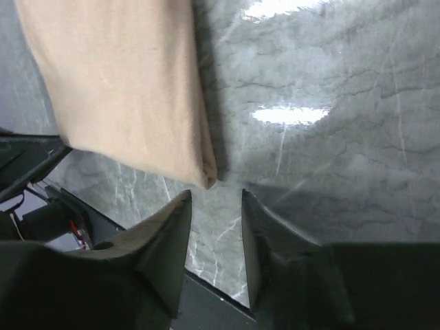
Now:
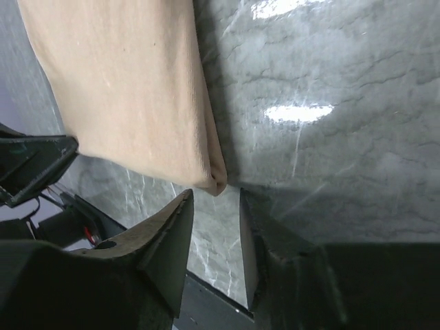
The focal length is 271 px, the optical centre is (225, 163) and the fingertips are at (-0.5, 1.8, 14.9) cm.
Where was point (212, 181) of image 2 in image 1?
[204, 177]
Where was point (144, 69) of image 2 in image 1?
[143, 70]
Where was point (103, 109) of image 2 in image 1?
[98, 105]
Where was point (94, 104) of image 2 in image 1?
[88, 100]
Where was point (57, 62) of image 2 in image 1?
[52, 56]
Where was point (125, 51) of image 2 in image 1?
[125, 51]
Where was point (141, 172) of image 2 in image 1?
[134, 166]
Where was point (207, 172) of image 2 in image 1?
[199, 168]
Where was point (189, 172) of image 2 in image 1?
[182, 167]
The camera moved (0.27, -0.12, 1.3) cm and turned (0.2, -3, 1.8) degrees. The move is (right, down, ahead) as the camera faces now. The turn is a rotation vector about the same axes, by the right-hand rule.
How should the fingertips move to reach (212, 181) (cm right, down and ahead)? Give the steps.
Same point in image 1: (204, 177)
Lens distortion: small
Without the rotation = (204, 177) rotated by (-0.2, 3, -1.8) degrees = (219, 178)
Parallax in x = 219 − 212 = 7 px, too small to triangulate
Estimated depth ≈ 14.2 cm
Right of the camera = (x − centre x) × depth / focal length = (212 − 225) × 14.2 / 271 = -0.7 cm
Down from the camera = (y − centre y) × depth / focal length = (181 − 163) × 14.2 / 271 = 0.9 cm
Offset = (right, down, depth) − fingertips = (-0.7, 0.9, 14.2) − (-0.5, 1.8, 14.9) = (-0.2, -0.9, -0.7) cm
Would the fingertips close on that exact spot? maybe
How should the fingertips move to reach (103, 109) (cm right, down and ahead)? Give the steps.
Same point in image 1: (98, 105)
Lens distortion: small
Without the rotation = (98, 105) rotated by (-0.2, 3, -1.8) degrees = (113, 111)
Parallax in x = 113 − 103 = 10 px
Pixels from centre = 113 − 225 = -112 px
Depth = (focal length × move right − pixels from centre × move ahead) / parallax = (271 × 0.27 − (-112) × 1.3) / 10 = (73.17 − (-145.6)) / 10 = 218.77 / 10 = 21.9 cm
Right of the camera = (x − centre x) × depth / focal length = (103 − 225) × 21.9 / 271 = -9.9 cm
Down from the camera = (y − centre y) × depth / focal length = (109 − 163) × 21.9 / 271 = -4.4 cm
Offset = (right, down, depth) − fingertips = (-9.9, -4.4, 21.9) − (-0.5, 1.8, 14.9) = (-9.4, -6.2, 7.0) cm
Would the fingertips close on that exact spot? no
